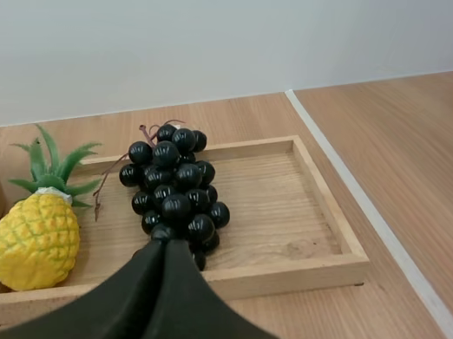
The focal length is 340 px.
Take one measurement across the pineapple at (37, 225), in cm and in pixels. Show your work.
Real size: about 10.9 cm
Edge pixels: (19, 289), (58, 158)
Apparent size = sqrt((58 - 19)^2 + (289 - 158)^2) = 137 px
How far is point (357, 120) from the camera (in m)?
0.402
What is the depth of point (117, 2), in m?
0.394
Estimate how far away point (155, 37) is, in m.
0.423
